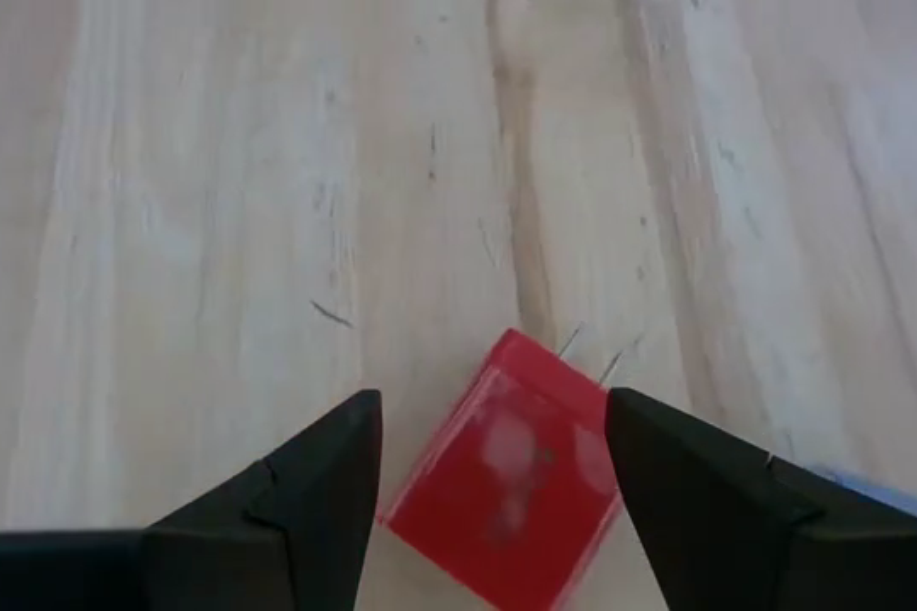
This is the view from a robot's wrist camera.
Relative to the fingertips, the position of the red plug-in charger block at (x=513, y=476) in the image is lower.
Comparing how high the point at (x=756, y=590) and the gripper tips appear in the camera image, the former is lower.
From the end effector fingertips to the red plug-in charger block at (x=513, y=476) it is 1 in.
